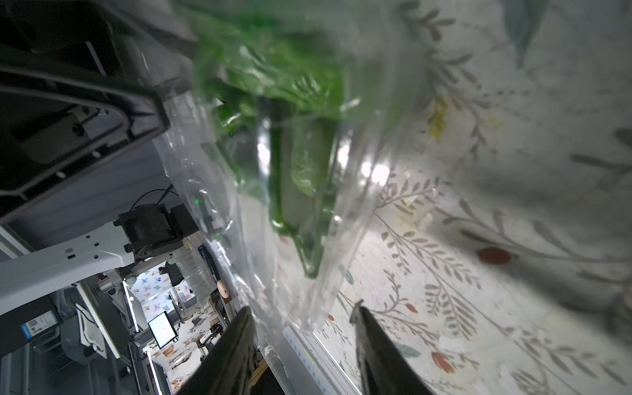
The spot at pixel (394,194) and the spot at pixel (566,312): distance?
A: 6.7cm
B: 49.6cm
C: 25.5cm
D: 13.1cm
A
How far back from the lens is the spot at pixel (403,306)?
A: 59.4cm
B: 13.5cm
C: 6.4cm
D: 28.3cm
B
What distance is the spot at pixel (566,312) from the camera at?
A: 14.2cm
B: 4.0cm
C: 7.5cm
C
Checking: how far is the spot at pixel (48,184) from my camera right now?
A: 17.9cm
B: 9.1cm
B
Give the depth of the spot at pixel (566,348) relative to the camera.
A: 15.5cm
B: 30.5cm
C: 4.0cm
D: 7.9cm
D
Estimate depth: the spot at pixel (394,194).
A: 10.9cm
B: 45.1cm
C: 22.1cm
A
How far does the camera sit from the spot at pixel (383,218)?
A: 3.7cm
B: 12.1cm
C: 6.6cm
B
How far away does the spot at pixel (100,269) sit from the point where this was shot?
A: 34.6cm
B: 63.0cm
A
